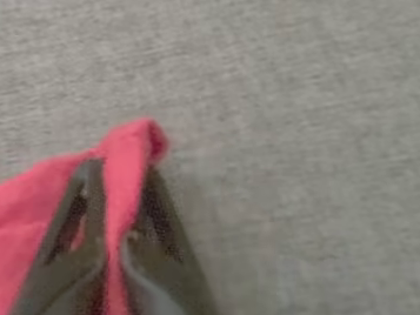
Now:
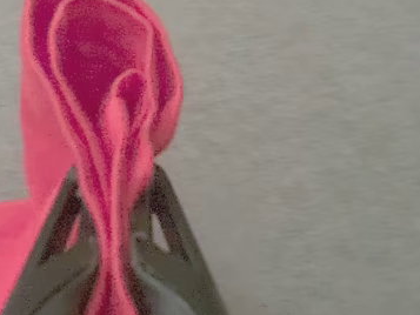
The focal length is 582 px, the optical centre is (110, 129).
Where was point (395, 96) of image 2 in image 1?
out of view
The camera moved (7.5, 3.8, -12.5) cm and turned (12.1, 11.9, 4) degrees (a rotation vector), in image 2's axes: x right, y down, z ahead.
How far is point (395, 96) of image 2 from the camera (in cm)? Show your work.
Match in image 1: out of view, so can't triangulate
Estimated depth ≈ 23.9 cm
